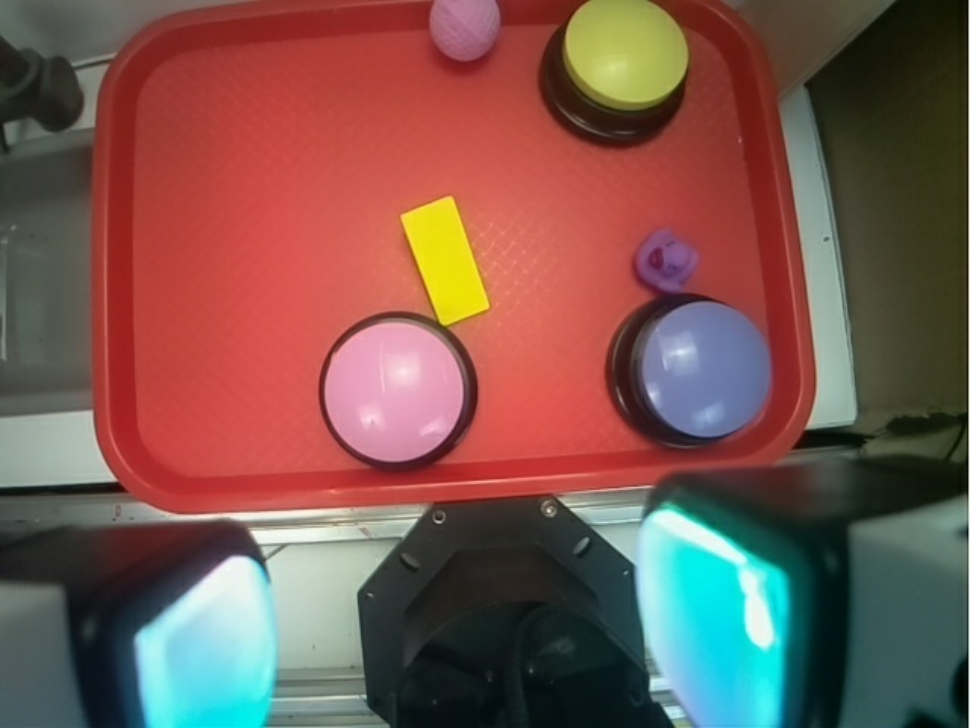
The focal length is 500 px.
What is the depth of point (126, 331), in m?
0.283
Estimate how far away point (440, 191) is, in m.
0.300
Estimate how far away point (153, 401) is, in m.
0.287
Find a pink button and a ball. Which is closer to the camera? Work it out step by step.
Pink button: pixel (397, 389), depth ~ 25.6 cm
Ball: pixel (466, 25), depth ~ 28.4 cm
Comparison: 25.6 < 28.4
Closer: pink button
